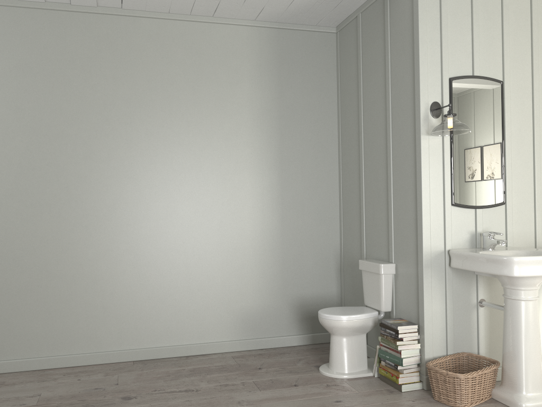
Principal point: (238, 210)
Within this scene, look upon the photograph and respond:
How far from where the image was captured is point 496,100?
124 inches

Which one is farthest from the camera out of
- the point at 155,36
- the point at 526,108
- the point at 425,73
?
the point at 155,36

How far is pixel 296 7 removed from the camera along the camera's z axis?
3721mm

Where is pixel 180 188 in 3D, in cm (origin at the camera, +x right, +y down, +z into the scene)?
(-47, -18, 381)

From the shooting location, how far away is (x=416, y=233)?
309 cm

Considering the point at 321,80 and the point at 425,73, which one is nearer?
the point at 425,73

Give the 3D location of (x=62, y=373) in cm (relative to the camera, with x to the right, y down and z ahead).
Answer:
(-130, 120, 344)

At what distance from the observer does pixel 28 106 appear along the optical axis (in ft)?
11.6

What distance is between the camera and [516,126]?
126 inches

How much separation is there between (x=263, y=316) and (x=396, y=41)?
93.3 inches

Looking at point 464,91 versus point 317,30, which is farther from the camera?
point 317,30

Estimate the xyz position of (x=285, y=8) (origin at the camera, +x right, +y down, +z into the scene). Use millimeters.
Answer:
(379, -1612, 3735)

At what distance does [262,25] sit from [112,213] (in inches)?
79.2

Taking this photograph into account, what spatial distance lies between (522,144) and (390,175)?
2.93ft

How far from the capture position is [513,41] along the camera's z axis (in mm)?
3198

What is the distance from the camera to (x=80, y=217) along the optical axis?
3.62 meters

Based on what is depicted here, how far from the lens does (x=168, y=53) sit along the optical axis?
379 cm

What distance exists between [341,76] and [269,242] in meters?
1.58

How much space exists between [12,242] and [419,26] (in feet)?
10.6

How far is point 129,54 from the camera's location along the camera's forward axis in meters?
3.72

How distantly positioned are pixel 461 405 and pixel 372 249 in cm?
125

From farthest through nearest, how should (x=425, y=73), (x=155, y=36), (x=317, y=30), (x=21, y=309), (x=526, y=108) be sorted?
(x=317, y=30), (x=155, y=36), (x=21, y=309), (x=526, y=108), (x=425, y=73)
